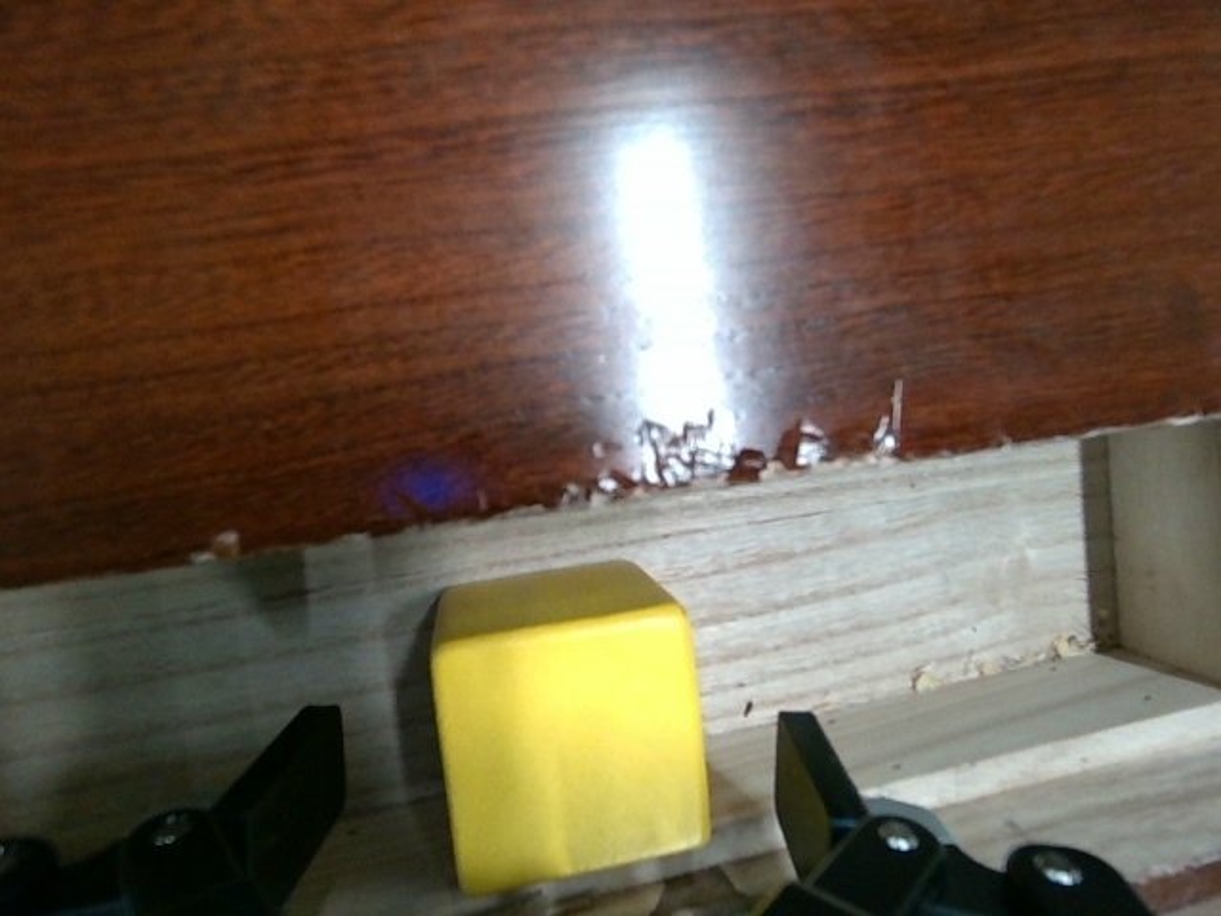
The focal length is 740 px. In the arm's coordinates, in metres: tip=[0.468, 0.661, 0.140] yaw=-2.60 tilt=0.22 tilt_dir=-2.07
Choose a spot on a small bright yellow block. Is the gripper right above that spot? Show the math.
Small bright yellow block: pixel (565, 687)
Spot straight below the gripper: (566, 729)
Gap right in the image ≈ -0.003 m
Gap up in the image ≈ 0.016 m
Image right, in the arm's axes = (cos(yaw), sin(yaw)) = (cos(-2.60), sin(-2.60)) = (-0.857, -0.516)
Image up, in the arm's axes = (-sin(yaw), cos(yaw)) = (0.516, -0.857)
Move = gap right * image right + gap up * image up = -0.003 * (-0.857, -0.516) + 0.016 * (0.516, -0.857) = (0.011, -0.012) m
Target = tip + move = (0.468, 0.661) + (0.011, -0.012) = (0.479, 0.649) m
Length of the move = sqrt(0.011^2 + (-0.012)^2) = 0.016 m
Lined up (within 0.02 m)? 0.016 < 0.02, so yes
